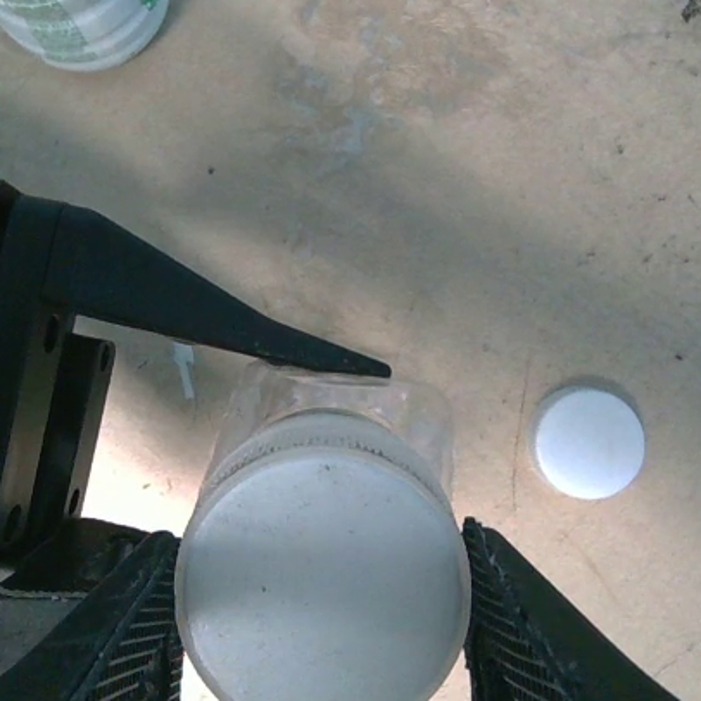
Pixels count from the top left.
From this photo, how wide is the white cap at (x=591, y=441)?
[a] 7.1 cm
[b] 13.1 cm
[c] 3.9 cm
[c] 3.9 cm
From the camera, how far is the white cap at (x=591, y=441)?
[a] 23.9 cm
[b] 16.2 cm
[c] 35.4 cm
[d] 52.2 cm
[a] 23.9 cm
